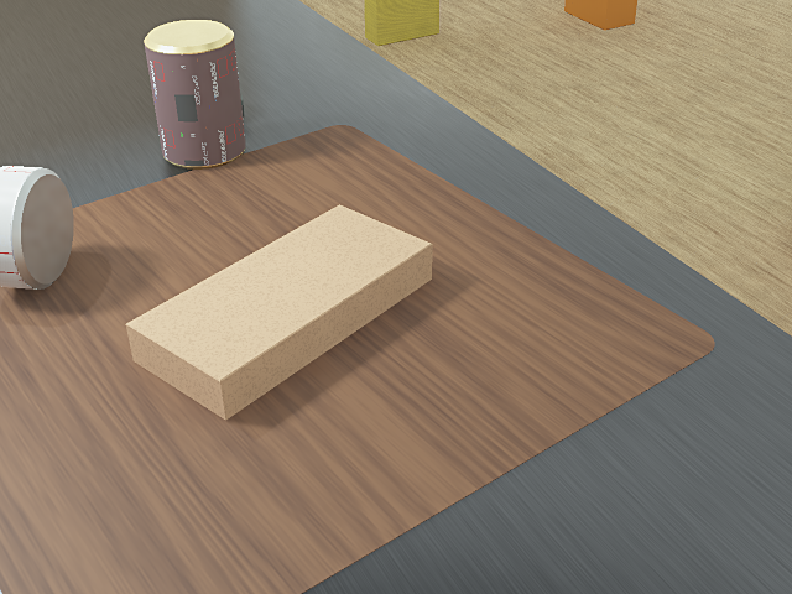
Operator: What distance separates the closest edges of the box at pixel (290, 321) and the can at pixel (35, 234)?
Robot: 9.9cm
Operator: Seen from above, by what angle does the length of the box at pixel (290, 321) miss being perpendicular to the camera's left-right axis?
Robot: 41 deg
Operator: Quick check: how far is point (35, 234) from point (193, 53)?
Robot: 21.3cm
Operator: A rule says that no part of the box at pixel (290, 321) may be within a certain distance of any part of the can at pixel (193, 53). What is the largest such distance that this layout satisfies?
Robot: 16.4cm
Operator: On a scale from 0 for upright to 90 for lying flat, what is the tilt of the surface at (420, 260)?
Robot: 1 deg
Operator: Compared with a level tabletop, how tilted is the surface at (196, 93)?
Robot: 90 deg
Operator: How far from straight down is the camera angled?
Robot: 55 deg
